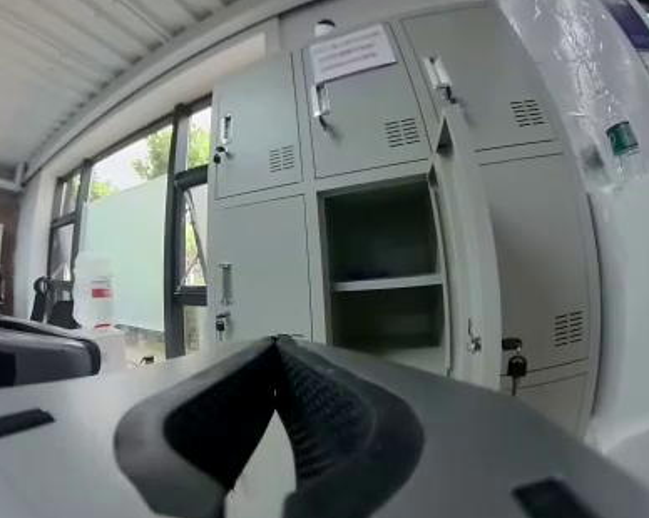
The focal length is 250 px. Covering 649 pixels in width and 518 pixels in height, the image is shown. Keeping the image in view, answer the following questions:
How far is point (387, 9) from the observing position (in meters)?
0.940

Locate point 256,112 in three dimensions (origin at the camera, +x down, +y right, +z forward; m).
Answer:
(-0.403, -0.180, 0.602)

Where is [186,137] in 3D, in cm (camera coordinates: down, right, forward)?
(-91.4, -104.8, 159.4)

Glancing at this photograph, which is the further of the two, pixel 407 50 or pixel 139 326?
pixel 139 326

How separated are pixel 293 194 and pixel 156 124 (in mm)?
2031

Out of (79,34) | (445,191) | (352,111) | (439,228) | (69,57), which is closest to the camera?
(445,191)

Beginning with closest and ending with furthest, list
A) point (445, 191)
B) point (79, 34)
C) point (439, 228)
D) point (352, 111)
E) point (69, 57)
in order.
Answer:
point (445, 191), point (439, 228), point (352, 111), point (79, 34), point (69, 57)

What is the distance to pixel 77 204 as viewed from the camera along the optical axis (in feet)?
6.346

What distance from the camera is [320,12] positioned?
1.035 metres

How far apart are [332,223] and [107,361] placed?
1511mm

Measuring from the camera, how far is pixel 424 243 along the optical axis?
2.748ft

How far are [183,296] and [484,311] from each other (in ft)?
5.563

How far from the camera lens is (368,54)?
1.705 ft

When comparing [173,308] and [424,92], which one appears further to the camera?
[173,308]

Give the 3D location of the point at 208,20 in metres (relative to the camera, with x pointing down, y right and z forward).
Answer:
(-1.554, -0.718, 1.085)

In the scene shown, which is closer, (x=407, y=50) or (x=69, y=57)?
(x=407, y=50)

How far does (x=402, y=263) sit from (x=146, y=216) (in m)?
1.896

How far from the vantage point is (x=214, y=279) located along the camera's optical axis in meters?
0.620

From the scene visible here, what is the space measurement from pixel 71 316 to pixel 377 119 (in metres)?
2.263

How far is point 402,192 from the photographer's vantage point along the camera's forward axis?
0.641 meters

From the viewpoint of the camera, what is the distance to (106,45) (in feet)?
3.280

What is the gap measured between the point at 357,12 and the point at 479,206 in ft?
4.764

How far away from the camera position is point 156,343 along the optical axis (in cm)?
161.9
